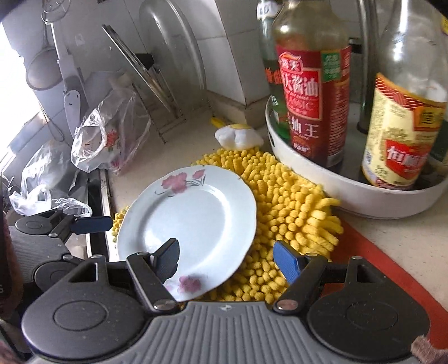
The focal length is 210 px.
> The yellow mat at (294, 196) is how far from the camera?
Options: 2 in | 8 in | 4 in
8 in
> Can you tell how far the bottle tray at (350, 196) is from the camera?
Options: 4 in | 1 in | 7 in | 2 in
7 in
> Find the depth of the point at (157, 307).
2 in
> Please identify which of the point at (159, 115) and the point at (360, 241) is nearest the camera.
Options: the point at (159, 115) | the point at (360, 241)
the point at (360, 241)
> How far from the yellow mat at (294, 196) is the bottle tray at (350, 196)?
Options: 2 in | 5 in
2 in
